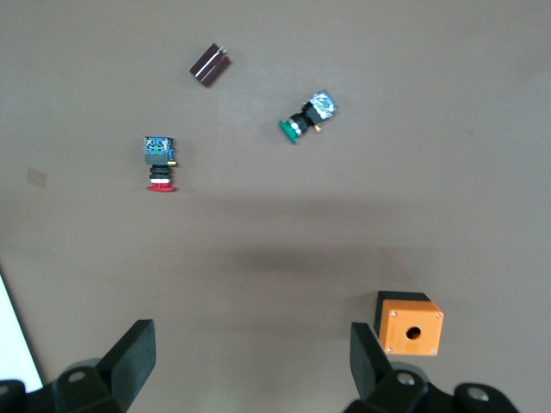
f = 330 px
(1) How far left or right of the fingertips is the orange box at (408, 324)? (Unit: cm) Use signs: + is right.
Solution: +20.3
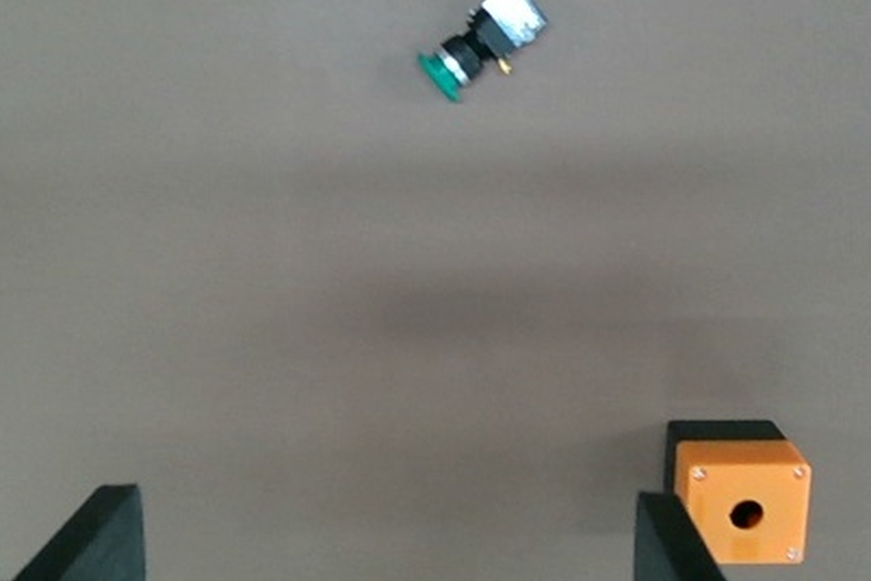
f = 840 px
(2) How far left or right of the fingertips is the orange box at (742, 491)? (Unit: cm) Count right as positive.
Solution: +20.0
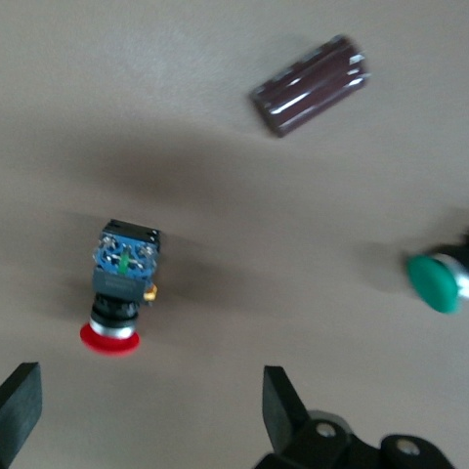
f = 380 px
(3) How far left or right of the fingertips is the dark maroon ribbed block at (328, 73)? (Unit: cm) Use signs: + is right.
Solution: +8.5
